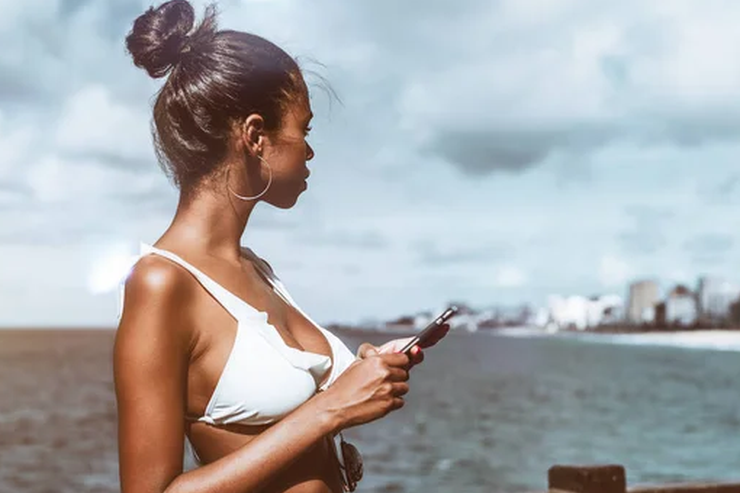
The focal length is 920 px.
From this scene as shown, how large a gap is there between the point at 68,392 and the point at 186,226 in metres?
66.4

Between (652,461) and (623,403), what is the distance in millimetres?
27797

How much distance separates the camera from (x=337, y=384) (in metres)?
1.40

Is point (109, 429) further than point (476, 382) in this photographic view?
No

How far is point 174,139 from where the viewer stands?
1.54 metres

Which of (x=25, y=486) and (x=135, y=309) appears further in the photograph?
(x=25, y=486)

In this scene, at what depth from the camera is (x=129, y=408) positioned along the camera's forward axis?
131 cm

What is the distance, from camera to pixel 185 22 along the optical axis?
1.57 metres

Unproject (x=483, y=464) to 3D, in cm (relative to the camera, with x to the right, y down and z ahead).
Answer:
(422, 809, 3422)

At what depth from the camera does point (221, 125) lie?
1520 mm

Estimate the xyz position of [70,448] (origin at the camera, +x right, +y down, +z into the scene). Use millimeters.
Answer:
(-12210, 8247, 37218)

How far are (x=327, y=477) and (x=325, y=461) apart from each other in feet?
0.09

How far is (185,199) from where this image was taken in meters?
1.57

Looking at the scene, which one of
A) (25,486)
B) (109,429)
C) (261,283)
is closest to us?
(261,283)

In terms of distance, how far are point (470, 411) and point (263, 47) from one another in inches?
2128

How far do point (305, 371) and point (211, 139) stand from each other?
1.37 ft

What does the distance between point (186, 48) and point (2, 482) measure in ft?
110

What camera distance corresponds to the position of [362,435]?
4321 centimetres

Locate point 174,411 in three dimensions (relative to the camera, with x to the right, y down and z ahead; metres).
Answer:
(-0.28, 0.24, 1.33)

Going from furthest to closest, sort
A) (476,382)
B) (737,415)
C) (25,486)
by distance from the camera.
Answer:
(476,382)
(737,415)
(25,486)

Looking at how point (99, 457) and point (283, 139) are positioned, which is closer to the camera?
point (283, 139)

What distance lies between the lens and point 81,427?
4460cm

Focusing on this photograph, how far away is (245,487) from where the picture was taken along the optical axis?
134cm
